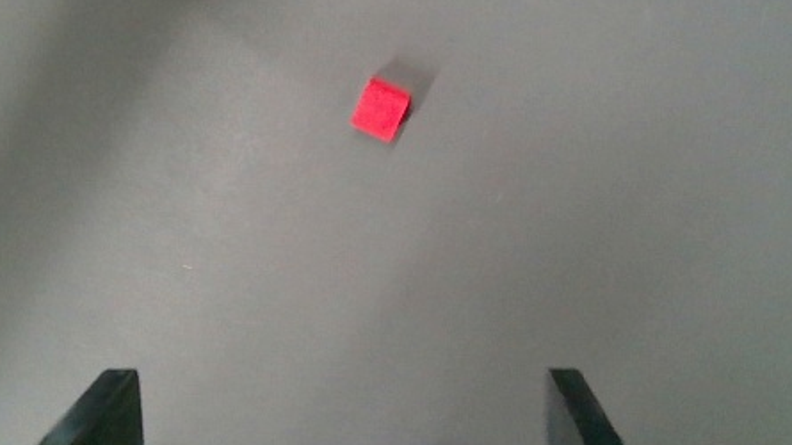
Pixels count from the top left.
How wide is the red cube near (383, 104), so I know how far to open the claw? 1.5 inches
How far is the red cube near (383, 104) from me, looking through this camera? 21.8 inches
